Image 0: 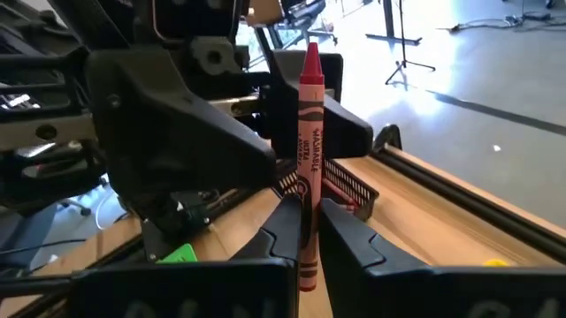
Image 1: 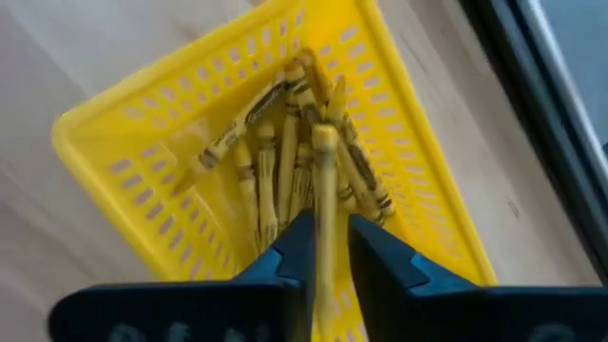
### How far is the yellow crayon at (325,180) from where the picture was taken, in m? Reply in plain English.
Roughly 0.15 m.

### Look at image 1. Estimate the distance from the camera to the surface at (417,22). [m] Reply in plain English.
0.17 m or so.

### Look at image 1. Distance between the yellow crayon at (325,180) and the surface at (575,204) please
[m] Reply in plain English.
I'd say 0.18 m.

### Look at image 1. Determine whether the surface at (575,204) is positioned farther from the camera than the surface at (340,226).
Yes

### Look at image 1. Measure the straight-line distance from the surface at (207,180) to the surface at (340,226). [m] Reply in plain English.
Best guess: 0.08 m.

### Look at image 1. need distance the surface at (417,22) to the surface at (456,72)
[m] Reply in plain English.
It's about 0.04 m.

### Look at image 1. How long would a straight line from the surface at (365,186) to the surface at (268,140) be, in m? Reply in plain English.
Close to 0.06 m.

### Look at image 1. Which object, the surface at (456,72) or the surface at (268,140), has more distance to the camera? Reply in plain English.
The surface at (456,72) sits farther back.

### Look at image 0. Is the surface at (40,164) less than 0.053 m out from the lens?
No

